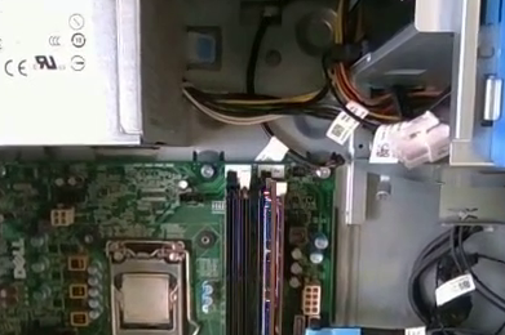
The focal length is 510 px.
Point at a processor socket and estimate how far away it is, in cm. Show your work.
Pixel: (147, 269)
Opposite edges: (111, 291), (187, 291)
Size in pixels = 187 - 111 = 76 px
Actual size ≈ 4.9 cm
Distance = focal length · actual size / size in pixels = 510 · 4.9 / 76 = 32.9 cm
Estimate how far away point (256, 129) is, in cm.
32.5
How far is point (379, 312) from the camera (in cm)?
35.1
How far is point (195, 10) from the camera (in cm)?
31.5
